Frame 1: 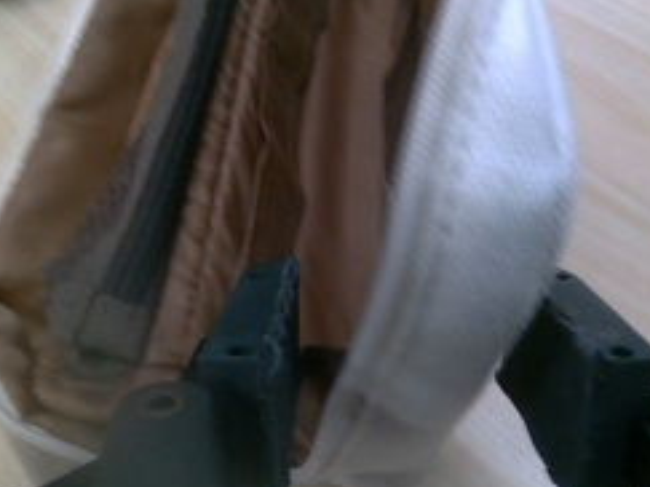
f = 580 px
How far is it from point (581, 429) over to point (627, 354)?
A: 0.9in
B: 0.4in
B
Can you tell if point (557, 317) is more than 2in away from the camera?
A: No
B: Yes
B
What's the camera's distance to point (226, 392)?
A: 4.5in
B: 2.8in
B
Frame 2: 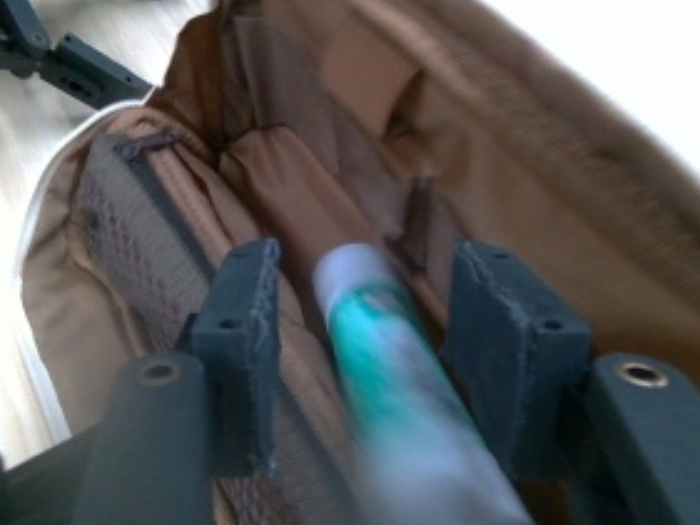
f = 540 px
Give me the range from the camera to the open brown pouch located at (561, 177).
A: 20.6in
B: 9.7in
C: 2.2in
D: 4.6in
D
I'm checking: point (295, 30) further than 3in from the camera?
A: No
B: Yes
B
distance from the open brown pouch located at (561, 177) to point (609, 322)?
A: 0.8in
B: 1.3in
B
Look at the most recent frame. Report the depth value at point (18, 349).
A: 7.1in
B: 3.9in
A
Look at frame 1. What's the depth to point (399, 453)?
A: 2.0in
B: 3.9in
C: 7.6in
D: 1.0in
B
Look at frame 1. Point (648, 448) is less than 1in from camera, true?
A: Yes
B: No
B
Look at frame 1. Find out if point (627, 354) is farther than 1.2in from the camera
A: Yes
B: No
A
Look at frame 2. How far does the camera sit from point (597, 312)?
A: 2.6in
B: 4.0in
B
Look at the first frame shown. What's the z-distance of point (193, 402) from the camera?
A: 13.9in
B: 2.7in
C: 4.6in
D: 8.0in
B
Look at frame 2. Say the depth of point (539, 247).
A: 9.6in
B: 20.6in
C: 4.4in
C
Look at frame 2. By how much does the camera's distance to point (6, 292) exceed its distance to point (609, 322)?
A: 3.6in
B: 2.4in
A
